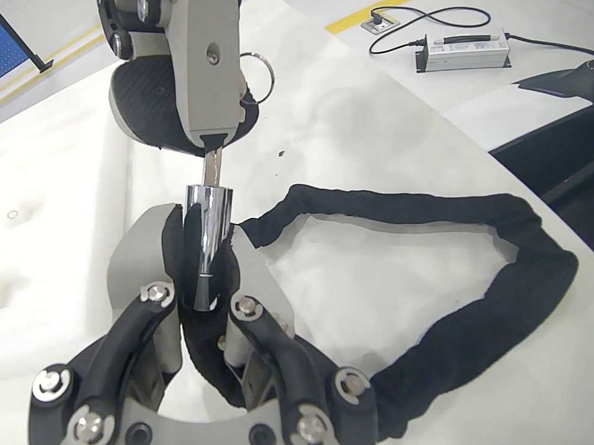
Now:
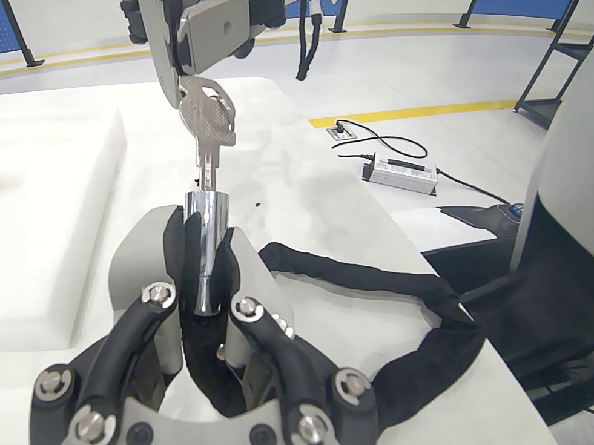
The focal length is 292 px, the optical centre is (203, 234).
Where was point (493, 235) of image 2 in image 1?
[587, 102]
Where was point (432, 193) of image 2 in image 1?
[506, 64]
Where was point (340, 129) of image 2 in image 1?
[378, 19]
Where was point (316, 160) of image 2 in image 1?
[343, 77]
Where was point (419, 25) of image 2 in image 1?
out of view
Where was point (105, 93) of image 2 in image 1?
[102, 79]
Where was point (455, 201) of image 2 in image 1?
[535, 68]
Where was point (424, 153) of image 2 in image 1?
[486, 18]
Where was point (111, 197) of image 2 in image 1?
[129, 189]
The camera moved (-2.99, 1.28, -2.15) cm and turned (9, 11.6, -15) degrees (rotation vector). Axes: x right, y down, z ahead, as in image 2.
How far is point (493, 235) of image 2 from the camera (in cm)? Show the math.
Same point in image 1: (587, 102)
Lens distortion: too large to triangulate
Depth ≈ 54.7 cm
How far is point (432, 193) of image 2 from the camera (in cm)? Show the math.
Same point in image 1: (506, 64)
Lens distortion: too large to triangulate
Depth ≈ 118.5 cm
